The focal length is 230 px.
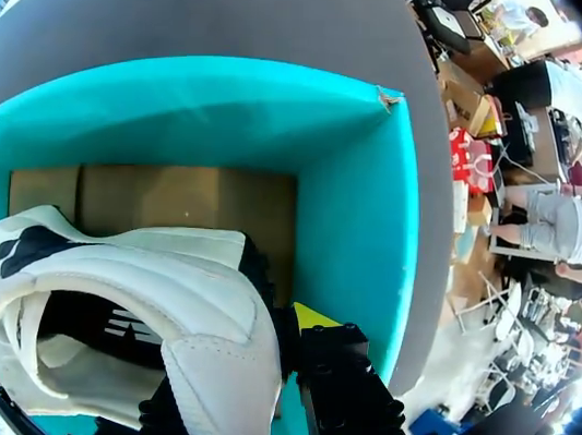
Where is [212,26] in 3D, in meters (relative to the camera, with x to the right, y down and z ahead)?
(-0.083, -0.217, 0.183)

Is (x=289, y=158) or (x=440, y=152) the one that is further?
(x=440, y=152)

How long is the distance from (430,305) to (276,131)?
305mm

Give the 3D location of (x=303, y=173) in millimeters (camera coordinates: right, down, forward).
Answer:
(10, -36, 187)

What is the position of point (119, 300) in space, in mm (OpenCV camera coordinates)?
(-55, 28, 57)

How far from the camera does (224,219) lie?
0.188 m

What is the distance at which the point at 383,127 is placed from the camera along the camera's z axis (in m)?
0.083

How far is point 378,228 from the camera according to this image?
0.089 meters

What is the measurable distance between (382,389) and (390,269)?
44 millimetres

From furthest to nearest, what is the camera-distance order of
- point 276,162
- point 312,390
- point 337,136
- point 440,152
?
1. point 440,152
2. point 276,162
3. point 337,136
4. point 312,390

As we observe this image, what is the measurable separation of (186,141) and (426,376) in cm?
216.0

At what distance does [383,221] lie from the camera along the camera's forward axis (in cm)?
8.6

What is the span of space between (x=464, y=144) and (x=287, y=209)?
3.795ft

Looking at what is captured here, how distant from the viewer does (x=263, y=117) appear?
0.091 metres

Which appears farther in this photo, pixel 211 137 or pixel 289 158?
pixel 289 158

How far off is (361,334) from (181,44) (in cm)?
29.1

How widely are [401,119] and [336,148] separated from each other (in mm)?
54

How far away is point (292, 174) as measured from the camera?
7.95 inches

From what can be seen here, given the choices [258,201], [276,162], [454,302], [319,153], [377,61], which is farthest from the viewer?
[454,302]

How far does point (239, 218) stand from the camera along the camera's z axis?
0.629 feet

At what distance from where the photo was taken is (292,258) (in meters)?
0.205

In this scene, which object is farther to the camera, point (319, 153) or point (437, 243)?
point (437, 243)

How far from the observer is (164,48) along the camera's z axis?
0.560 ft
